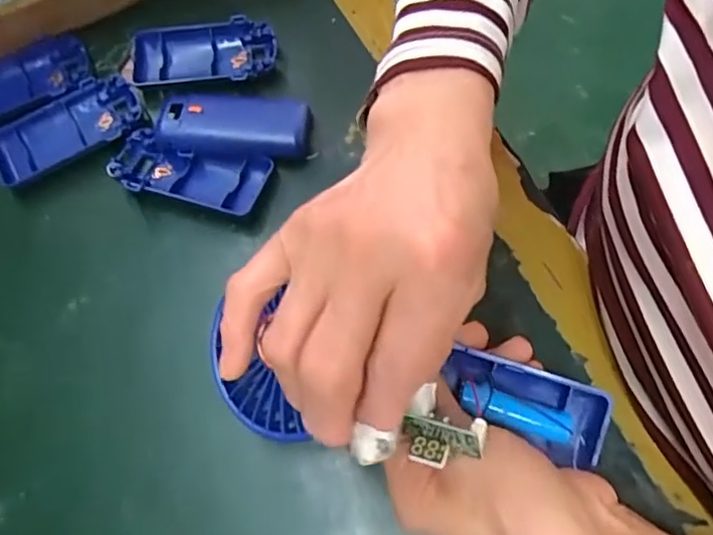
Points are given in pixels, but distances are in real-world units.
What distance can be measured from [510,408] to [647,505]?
0.096m

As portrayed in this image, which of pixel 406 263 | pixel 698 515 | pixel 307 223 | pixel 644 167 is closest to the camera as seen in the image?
pixel 406 263

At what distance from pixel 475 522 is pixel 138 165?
28.6 cm

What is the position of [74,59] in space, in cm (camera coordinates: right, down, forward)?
(-19.4, -14.4, 39.8)

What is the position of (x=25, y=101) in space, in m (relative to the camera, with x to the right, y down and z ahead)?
(-0.214, -0.108, 0.374)

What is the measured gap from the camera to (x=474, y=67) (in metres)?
0.230

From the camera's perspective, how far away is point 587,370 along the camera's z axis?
304mm

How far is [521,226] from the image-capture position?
333mm

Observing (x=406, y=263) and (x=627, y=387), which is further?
(x=627, y=387)

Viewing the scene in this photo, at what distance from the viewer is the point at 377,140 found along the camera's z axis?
23.1 cm

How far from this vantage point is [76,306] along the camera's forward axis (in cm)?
33.5

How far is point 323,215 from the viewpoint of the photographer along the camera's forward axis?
19.7 centimetres

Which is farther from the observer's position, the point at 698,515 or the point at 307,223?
the point at 698,515

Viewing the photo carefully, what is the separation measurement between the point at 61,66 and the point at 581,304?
37.3 centimetres

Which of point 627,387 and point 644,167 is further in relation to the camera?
point 627,387

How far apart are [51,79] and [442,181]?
12.93 inches

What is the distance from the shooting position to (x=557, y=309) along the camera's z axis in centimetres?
31.7

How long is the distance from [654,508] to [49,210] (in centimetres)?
37.5

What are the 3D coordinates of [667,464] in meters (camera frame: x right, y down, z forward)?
(0.153, 0.096, 0.285)

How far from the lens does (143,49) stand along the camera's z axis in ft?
1.302

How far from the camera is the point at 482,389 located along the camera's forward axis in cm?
25.4

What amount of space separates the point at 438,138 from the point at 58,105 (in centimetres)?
28.4

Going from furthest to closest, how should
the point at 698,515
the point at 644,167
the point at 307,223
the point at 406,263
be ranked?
the point at 698,515
the point at 644,167
the point at 307,223
the point at 406,263
